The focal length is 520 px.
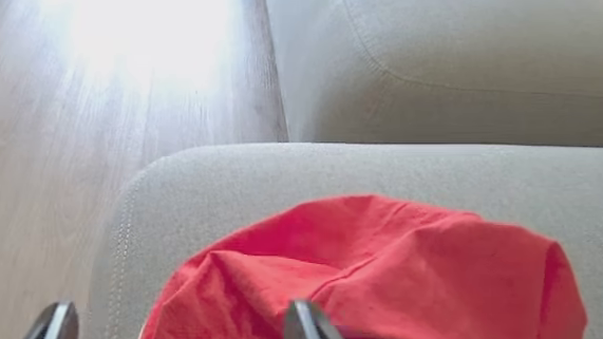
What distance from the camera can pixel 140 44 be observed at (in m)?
1.237

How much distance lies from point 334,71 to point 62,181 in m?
0.493

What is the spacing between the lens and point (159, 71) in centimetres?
116.0

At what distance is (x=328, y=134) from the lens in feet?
2.206

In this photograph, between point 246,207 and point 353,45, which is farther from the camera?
point 353,45

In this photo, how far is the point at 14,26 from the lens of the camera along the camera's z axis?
1.226 m

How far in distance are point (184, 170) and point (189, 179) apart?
14 mm

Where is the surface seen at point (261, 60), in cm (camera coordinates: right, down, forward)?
(-9.4, -24.5, 124.5)

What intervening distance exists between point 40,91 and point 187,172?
762 mm

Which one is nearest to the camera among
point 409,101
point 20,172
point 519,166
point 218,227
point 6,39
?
point 218,227

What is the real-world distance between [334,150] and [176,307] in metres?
0.265

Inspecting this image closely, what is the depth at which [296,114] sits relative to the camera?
805 mm

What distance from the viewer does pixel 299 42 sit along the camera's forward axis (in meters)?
0.848

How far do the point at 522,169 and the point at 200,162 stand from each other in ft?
0.885

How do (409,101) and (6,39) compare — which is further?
(6,39)

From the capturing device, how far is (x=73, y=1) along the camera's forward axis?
136.4cm

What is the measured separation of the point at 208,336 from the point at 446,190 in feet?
0.841

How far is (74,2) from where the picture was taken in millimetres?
1356

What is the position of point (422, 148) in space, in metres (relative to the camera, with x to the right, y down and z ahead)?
(0.105, -0.017, 0.516)

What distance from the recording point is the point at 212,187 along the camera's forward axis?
433mm

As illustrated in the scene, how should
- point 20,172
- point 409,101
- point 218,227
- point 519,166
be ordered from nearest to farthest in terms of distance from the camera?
point 218,227 → point 519,166 → point 409,101 → point 20,172

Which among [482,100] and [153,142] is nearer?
[482,100]

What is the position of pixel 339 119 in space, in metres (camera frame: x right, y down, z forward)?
(0.042, -0.057, 0.659)
